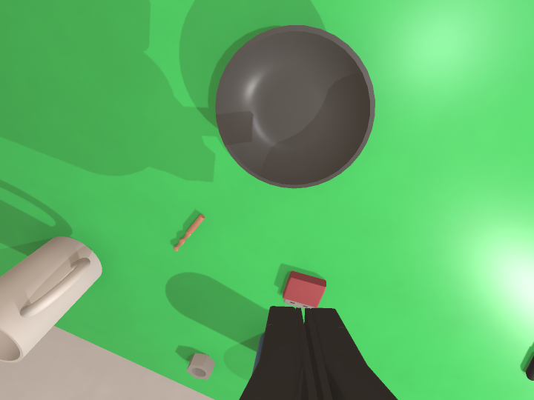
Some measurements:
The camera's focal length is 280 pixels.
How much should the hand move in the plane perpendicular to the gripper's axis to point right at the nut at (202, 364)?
Left: 10.3 centimeters and down: 22.7 centimeters.
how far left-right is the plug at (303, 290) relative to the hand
Right: 2.3 centimeters.
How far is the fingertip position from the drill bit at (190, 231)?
21.9 centimeters.
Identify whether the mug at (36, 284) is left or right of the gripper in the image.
Left.
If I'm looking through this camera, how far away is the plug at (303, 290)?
28.9 centimeters.
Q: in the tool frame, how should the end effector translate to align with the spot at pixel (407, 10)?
Right: 7.3 centimeters and up: 14.1 centimeters.
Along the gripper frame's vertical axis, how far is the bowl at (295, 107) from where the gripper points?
Up: 8.8 centimeters.
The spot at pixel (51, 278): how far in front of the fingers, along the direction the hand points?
19.1 centimeters.
